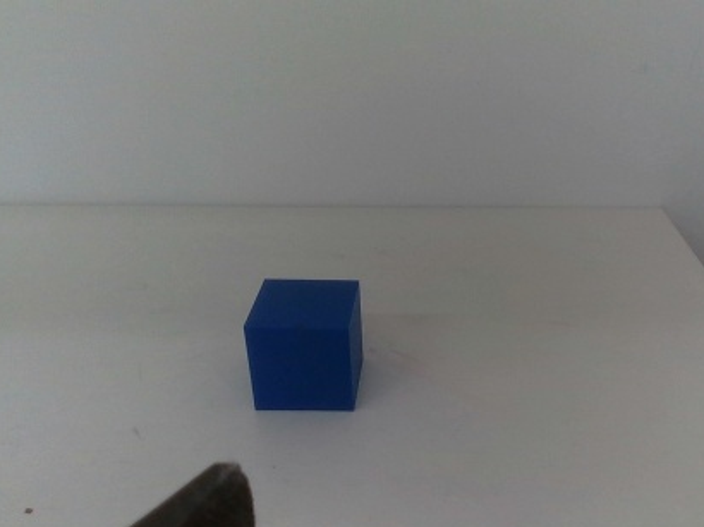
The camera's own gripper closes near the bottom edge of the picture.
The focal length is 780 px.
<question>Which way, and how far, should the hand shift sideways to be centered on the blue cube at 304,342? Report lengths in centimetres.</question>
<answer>8.1 cm left</answer>
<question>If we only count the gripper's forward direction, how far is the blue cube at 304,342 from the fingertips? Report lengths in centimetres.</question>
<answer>Approx. 25.3 cm</answer>
